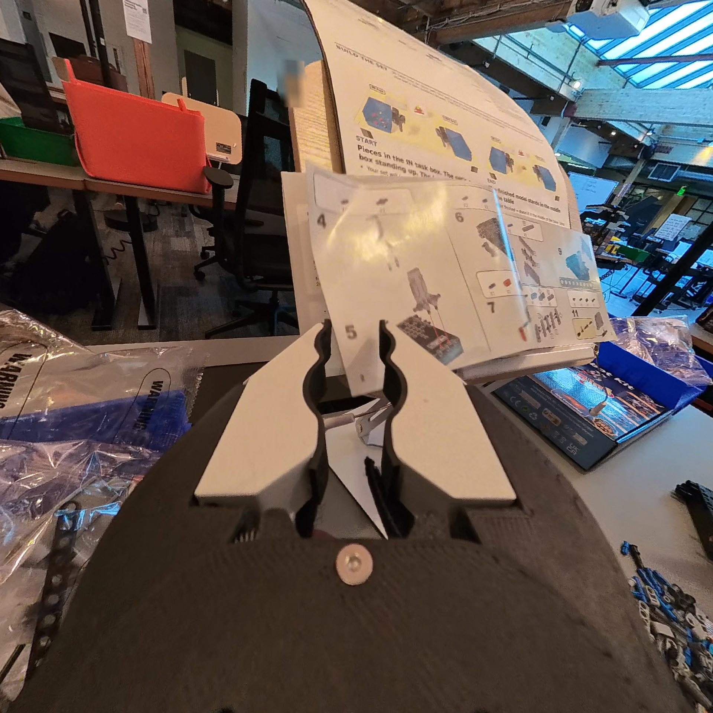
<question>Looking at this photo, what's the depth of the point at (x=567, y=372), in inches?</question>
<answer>19.5 inches</answer>
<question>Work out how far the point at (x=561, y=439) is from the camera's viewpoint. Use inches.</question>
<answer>16.6 inches</answer>
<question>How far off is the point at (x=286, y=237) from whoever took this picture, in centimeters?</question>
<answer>121.2 centimeters</answer>
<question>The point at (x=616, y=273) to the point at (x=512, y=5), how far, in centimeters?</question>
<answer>409.5 centimeters</answer>
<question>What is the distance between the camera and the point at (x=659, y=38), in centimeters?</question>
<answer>441.2 centimeters</answer>
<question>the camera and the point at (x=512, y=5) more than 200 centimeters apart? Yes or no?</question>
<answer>yes</answer>
